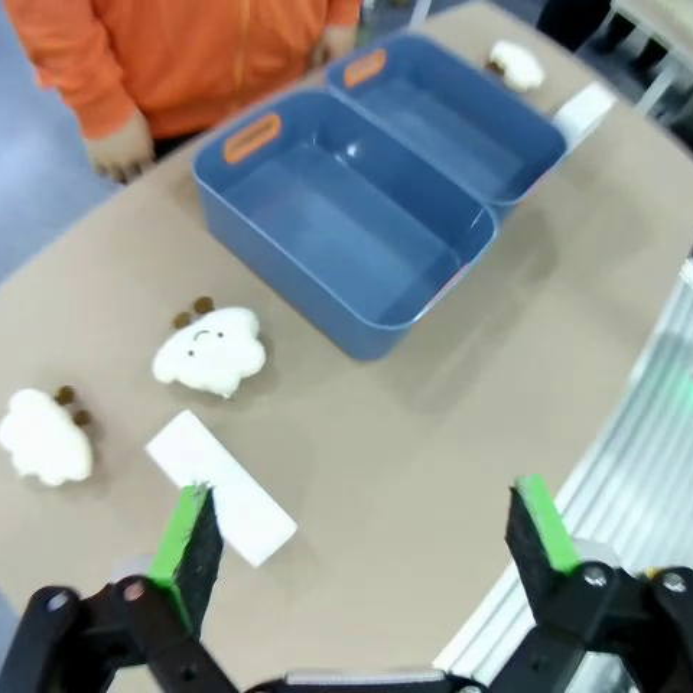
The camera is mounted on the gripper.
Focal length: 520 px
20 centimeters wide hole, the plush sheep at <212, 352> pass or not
yes
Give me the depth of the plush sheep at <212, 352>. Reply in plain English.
Along the camera's viewing axis, the plush sheep at <212, 352> is 45.6 centimeters out.
